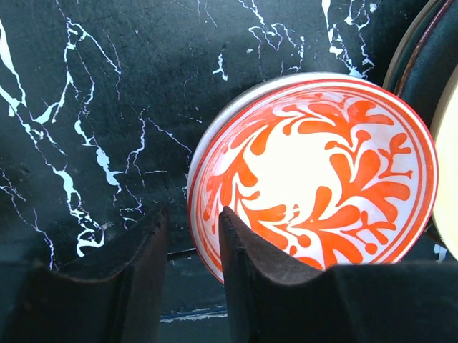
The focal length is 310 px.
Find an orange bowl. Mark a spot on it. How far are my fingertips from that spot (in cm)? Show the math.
Where the fingertips would meet: at (192, 211), depth: about 14.9 cm
Orange bowl: at (315, 158), depth: about 17.5 cm
Forward = object depth - fingertip depth = 17.5 - 14.9 = 2.6 cm
Right of the fingertips: about 6.9 cm
Down from the fingertips: about -2.6 cm
Distance = sqrt(forward^2 + right^2 + down^2) = sqrt(2.6^2 + 6.9^2 + (-2.6)^2) = 7.8 cm
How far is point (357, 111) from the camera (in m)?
0.146
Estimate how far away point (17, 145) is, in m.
0.214
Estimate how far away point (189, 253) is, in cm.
25.3
